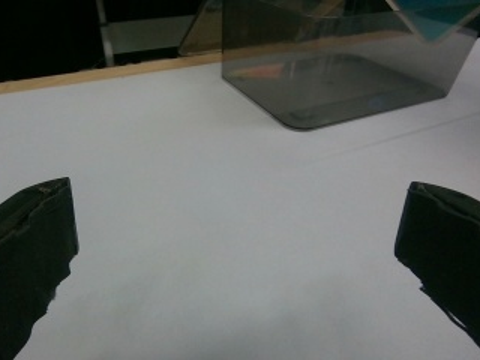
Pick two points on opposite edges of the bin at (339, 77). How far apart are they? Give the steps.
Real size ~ 25.7 cm
Edge pixels: (222, 65), (462, 65)
Size in the image = 462 - 222 = 240 px
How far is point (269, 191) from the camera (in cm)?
23.9
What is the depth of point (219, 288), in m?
0.176
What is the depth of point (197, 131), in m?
0.305
